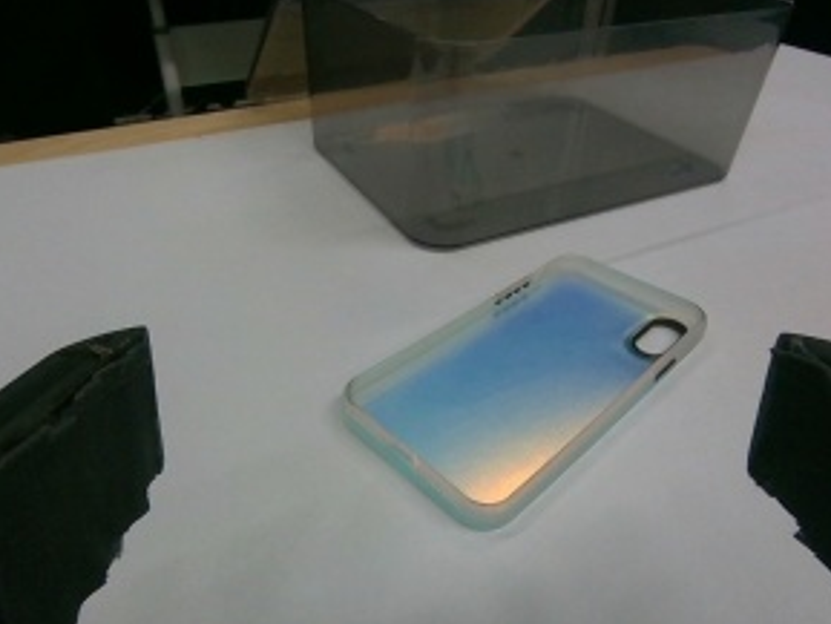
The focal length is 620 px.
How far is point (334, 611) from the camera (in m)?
0.165
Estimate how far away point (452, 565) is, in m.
0.177
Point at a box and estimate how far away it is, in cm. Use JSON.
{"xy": [524, 107], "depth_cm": 27.8}
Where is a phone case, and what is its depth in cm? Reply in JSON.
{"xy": [493, 401], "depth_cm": 22.9}
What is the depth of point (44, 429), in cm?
6.4
